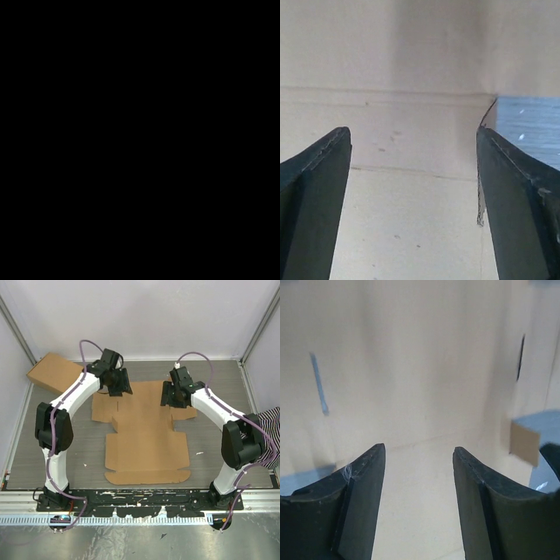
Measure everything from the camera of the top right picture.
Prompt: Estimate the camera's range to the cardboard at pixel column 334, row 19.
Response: 21.9 cm

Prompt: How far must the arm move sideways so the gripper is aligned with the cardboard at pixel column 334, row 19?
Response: Left: 5.0 cm

